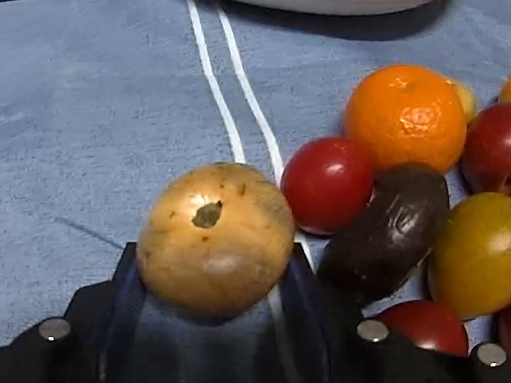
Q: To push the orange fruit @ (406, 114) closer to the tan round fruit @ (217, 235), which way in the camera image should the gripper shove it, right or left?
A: left
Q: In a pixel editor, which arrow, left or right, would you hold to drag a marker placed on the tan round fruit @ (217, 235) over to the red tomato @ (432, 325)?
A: right
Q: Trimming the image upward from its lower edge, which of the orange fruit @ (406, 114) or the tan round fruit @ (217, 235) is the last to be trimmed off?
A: the orange fruit
